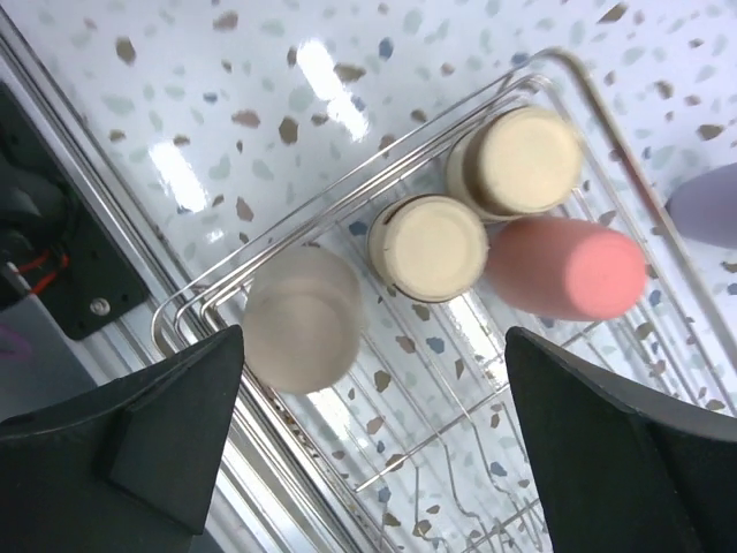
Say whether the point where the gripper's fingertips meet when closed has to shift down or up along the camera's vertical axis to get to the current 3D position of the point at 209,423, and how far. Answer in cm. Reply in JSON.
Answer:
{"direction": "down", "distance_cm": 1.9}

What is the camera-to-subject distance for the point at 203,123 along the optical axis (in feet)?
1.17

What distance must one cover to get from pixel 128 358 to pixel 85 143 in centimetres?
17.3

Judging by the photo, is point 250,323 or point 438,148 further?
point 438,148

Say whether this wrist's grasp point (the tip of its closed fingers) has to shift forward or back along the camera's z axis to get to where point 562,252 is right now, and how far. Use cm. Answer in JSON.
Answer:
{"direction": "forward", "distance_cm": 12.0}

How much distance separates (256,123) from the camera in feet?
1.18

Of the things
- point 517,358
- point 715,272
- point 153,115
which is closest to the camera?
point 517,358

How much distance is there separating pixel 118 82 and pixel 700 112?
1.614 feet

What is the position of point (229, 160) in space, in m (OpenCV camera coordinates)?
(-0.118, -0.098, 0.362)

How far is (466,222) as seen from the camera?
274 millimetres

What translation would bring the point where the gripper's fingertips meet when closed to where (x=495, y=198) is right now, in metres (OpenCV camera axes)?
(0.074, -0.070, 0.127)

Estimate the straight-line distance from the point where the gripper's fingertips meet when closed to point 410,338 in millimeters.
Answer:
248

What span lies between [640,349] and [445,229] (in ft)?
0.89

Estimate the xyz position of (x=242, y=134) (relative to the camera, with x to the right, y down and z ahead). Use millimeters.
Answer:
(-108, -119, 360)

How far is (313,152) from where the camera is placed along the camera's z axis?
368mm

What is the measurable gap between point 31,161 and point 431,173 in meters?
0.31

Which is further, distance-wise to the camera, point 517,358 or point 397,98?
point 397,98

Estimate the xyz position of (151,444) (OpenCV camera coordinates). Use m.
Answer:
(-0.045, 0.032, 0.089)

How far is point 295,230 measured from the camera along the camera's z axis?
370 mm

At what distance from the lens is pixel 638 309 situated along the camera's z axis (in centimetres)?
41.5

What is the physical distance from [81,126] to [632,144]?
45.8cm

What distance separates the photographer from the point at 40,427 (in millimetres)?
68

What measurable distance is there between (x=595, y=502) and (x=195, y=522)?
0.301 feet

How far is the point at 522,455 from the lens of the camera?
41.9 centimetres

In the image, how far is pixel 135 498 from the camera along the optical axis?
84 millimetres

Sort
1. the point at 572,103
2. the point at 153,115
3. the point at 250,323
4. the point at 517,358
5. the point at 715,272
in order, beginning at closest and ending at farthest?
the point at 517,358
the point at 250,323
the point at 153,115
the point at 572,103
the point at 715,272
